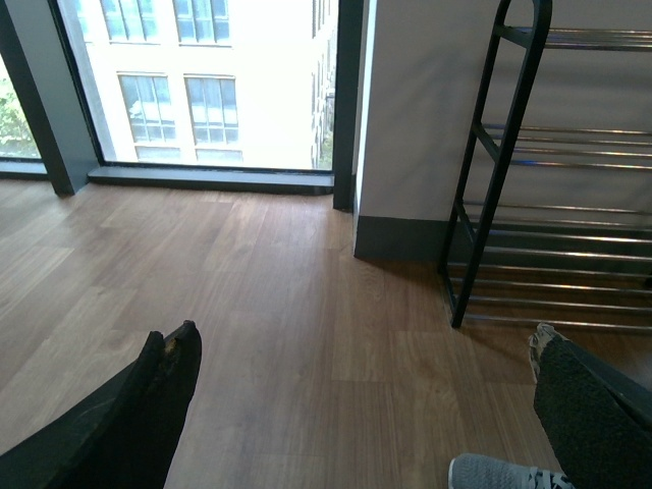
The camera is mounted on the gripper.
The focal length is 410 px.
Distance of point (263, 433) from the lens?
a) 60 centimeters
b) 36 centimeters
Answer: a)
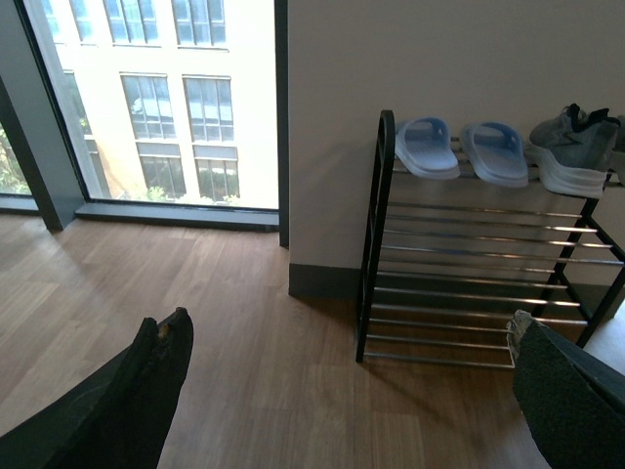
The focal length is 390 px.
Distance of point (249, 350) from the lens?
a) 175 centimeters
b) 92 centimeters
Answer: b)
